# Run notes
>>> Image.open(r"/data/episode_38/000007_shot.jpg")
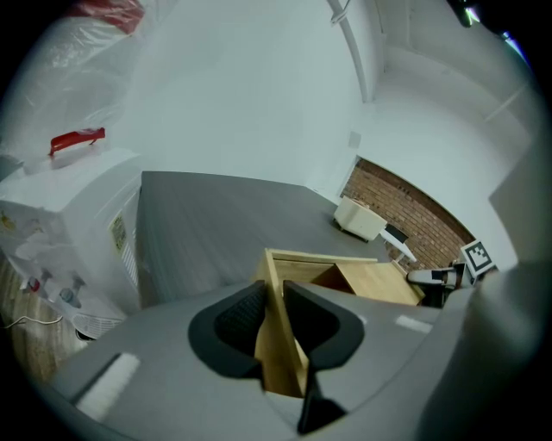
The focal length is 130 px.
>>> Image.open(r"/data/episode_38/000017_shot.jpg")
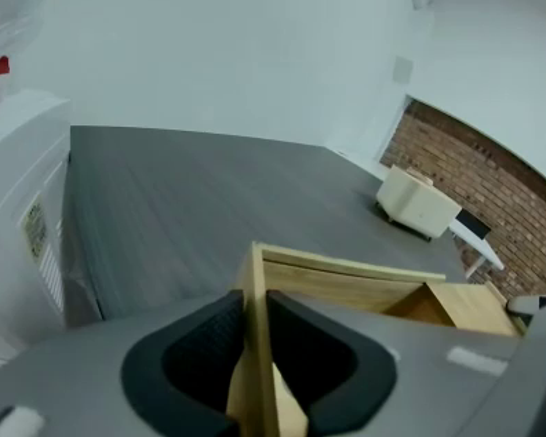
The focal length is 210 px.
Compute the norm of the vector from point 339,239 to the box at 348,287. Approx. 0.21 meters
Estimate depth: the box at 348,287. Approx. 0.16 meters
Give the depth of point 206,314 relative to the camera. Approx. 0.08 meters
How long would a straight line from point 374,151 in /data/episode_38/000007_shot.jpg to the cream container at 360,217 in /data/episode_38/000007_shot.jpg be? Approx. 1.58 meters
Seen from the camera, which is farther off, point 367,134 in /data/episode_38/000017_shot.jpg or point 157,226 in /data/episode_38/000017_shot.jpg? Point 367,134 in /data/episode_38/000017_shot.jpg
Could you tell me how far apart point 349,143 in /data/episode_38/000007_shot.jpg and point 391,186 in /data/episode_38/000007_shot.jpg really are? Approx. 0.81 meters
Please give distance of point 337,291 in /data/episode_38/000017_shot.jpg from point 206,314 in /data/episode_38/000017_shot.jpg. Approx. 0.11 meters
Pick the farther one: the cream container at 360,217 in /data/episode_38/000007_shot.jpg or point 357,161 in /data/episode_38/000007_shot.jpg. Point 357,161 in /data/episode_38/000007_shot.jpg
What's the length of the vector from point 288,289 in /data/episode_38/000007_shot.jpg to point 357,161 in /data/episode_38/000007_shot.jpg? Approx. 2.13 meters
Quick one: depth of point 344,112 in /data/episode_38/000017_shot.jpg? Approx. 1.11 meters
